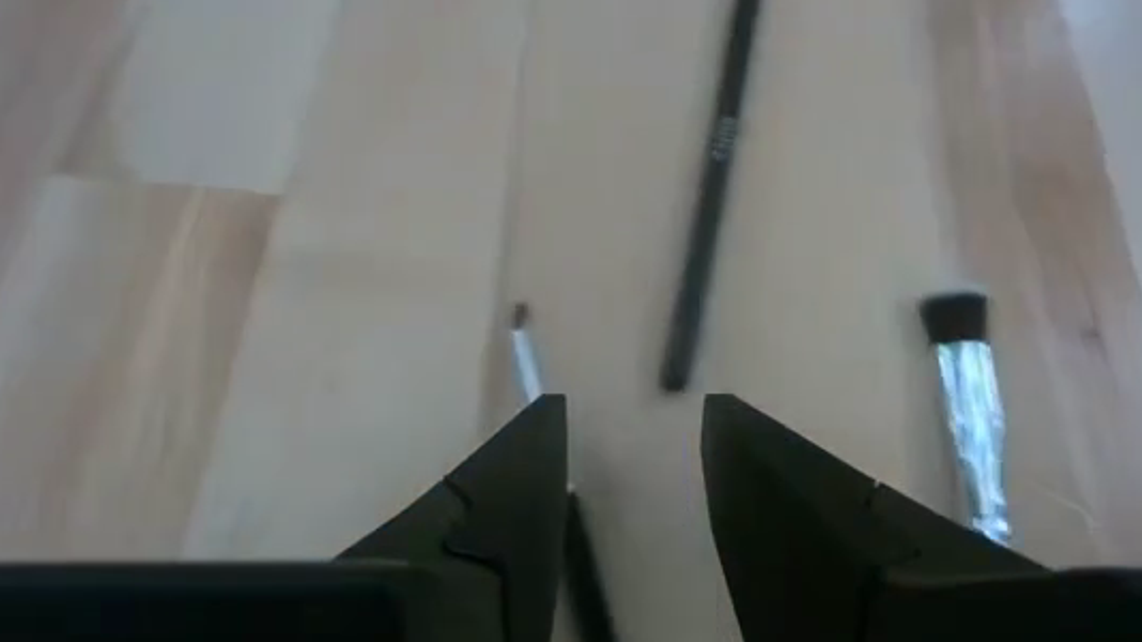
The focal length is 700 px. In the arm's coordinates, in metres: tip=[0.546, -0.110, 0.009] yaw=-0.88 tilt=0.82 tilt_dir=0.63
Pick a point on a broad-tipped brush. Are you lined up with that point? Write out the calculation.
Broad-tipped brush: pixel (963, 396)
Spot straight below the gripper: (637, 448)
Offset right in the picture ≈ 0.061 m
Offset up in the picture ≈ 0.011 m
Picture right, in the arm's axes = (cos(yaw), sin(yaw)) = (cos(-0.88), sin(-0.88)) = (0.637, -0.771)
Picture up, in the arm's axes = (-sin(yaw), cos(yaw)) = (0.771, 0.637)
Move = offset right × picture right + offset up × picture up = 0.061 × (0.637, -0.771) + 0.011 × (0.771, 0.637) = (0.047, -0.040) m
New position = tip + move = (0.546, -0.110) + (0.047, -0.040) = (0.593, -0.150) m
Distance to move = √(0.047² + (-0.040)²) = 0.062 m
Lined up (within 0.02 m)? 0.062 ≥ 0.02, so no
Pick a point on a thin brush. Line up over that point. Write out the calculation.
Thin brush: pixel (531, 373)
Spot straight below the gripper: (637, 448)
Offset right in the picture ≈ -0.019 m
Offset up in the picture ≈ 0.013 m
Picture right, in the arm's axes = (cos(yaw), sin(yaw)) = (cos(-0.88), sin(-0.88)) = (0.637, -0.771)
Picture up, in the arm's axes = (-sin(yaw), cos(yaw)) = (0.771, 0.637)
Move = offset right × picture right + offset up × picture up = -0.019 × (0.637, -0.771) + 0.013 × (0.771, 0.637) = (-0.002, 0.023) m
New position = tip + move = (0.546, -0.110) + (-0.002, 0.023) = (0.544, -0.087) m
Distance to move = √((-0.002)² + 0.023²) = 0.023 m
Lined up before the move (within 0.02 m)? 0.023 ≥ 0.02, so no
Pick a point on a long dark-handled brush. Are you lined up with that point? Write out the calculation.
Long dark-handled brush: pixel (713, 153)
Spot straight below the gripper: (637, 448)
Offset right in the picture ≈ 0.017 m
Offset up in the picture ≈ 0.063 m
Picture right, in the arm's axes = (cos(yaw), sin(yaw)) = (cos(-0.88), sin(-0.88)) = (0.637, -0.771)
Picture up, in the arm's axes = (-sin(yaw), cos(yaw)) = (0.771, 0.637)
Move = offset right × picture right + offset up × picture up = 0.017 × (0.637, -0.771) + 0.063 × (0.771, 0.637) = (0.059, 0.027) m
New position = tip + move = (0.546, -0.110) + (0.059, 0.027) = (0.605, -0.083) m
Distance to move = √(0.059² + 0.027²) = 0.065 m
Lined up (within 0.02 m)? 0.065 ≥ 0.02, so no
